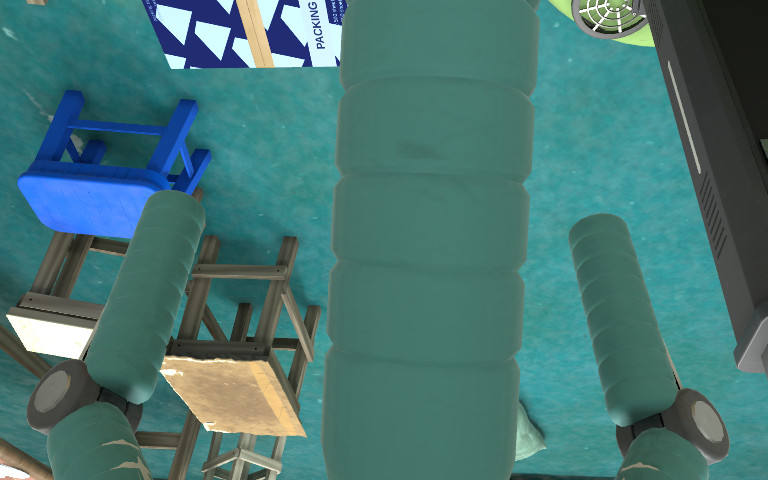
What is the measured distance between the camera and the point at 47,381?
117mm

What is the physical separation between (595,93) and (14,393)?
10.514 ft

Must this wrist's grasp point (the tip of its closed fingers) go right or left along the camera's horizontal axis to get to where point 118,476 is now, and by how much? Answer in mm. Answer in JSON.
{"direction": "left", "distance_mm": 44}

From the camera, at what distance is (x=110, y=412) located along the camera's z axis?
0.113 metres

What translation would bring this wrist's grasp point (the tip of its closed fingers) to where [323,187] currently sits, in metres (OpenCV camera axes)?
(-0.172, -0.123, 1.637)

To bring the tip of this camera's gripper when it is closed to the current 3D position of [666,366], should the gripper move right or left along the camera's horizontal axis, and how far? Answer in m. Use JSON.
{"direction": "right", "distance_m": 0.052}

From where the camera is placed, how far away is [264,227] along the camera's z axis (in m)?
1.936

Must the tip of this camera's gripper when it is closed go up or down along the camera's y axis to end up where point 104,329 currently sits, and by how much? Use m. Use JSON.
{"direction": "down", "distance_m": 0.042}

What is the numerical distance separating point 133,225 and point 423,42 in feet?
5.158

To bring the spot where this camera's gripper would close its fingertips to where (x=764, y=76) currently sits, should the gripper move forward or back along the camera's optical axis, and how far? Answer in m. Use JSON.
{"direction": "forward", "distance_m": 0.573}

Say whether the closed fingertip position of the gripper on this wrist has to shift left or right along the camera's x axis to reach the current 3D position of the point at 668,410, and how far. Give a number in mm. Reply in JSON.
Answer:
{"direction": "right", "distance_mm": 51}

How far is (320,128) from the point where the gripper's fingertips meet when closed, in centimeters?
149.6

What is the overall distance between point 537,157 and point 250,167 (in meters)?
0.769

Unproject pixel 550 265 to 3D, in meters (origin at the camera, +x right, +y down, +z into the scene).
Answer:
(0.513, 0.079, 1.938)

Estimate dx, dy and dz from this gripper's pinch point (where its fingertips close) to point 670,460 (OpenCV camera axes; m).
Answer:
(0.047, 0.063, -0.020)

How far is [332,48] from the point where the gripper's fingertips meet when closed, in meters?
1.248

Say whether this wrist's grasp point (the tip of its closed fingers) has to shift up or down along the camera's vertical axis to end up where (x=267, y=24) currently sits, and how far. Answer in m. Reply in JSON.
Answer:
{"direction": "up", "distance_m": 0.416}

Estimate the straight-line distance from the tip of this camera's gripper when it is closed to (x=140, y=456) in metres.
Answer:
0.079

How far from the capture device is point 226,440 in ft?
11.387

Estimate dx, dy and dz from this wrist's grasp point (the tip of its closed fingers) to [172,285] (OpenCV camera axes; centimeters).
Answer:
(-4.7, 3.4, 0.2)
